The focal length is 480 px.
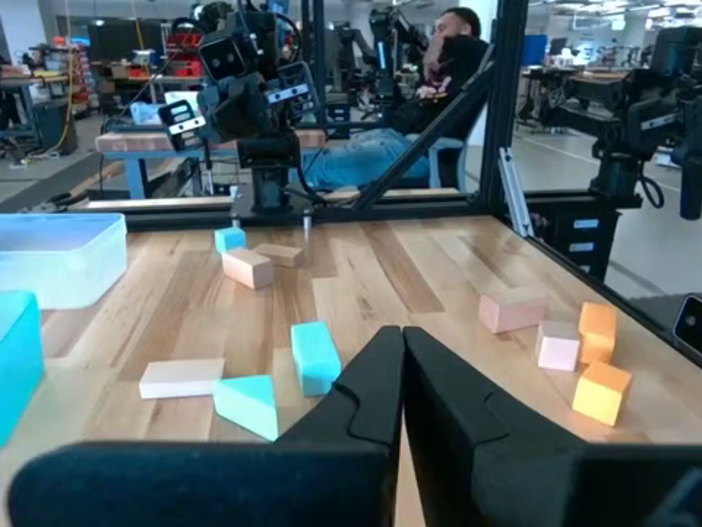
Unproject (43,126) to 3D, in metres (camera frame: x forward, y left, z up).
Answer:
(4.355, 2.785, 1.238)

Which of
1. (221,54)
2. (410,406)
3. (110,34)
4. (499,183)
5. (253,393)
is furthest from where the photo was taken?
(110,34)

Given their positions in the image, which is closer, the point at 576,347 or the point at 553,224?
the point at 576,347

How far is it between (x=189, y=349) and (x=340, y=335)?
136 mm

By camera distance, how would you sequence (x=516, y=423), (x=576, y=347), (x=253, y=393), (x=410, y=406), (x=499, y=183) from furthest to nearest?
(x=499, y=183), (x=576, y=347), (x=253, y=393), (x=410, y=406), (x=516, y=423)

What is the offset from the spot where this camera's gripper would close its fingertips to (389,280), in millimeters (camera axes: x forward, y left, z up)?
(449, -32, 0)

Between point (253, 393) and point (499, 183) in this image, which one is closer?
point (253, 393)

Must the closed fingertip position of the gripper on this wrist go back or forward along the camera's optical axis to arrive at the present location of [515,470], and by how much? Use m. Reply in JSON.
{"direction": "back", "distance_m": 0.058}

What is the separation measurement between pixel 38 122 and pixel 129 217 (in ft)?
14.88

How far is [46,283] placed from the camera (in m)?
0.48

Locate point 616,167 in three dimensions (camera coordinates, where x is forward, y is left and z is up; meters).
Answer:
(0.806, -0.463, 0.167)

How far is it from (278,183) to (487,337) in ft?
1.40

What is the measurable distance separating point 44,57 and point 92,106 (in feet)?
1.67

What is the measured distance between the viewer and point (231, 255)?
0.56m

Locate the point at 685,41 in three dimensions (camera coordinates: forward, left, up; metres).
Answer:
(0.675, -0.491, 0.325)

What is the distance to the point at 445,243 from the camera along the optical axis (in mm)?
670

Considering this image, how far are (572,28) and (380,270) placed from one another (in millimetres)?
4119

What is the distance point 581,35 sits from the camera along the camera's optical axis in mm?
3778

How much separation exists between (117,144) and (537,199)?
1.58 m

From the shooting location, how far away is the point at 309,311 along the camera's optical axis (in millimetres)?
491

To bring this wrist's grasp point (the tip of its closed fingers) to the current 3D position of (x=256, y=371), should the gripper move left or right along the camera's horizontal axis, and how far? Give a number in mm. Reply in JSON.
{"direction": "left", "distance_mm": 92}

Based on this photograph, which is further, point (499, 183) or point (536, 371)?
point (499, 183)

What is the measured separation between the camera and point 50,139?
14.519 ft

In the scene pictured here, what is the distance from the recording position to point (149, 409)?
354 millimetres

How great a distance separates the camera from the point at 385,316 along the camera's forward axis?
0.48 meters

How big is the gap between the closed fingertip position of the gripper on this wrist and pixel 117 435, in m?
0.30

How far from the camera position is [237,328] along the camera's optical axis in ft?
1.51
